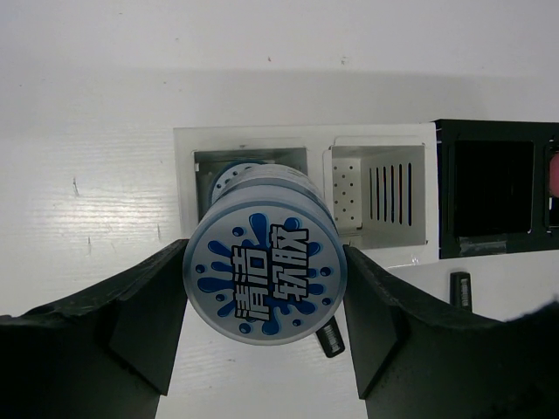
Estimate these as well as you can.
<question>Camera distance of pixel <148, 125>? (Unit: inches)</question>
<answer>12.9 in</answer>
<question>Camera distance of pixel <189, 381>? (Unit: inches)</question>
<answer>13.7 in</answer>
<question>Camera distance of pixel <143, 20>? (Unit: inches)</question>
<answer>12.7 in</answer>
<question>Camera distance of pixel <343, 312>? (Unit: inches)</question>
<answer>15.2 in</answer>
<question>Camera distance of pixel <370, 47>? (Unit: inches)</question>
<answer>14.8 in</answer>
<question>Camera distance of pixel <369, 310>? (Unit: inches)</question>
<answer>3.9 in</answer>
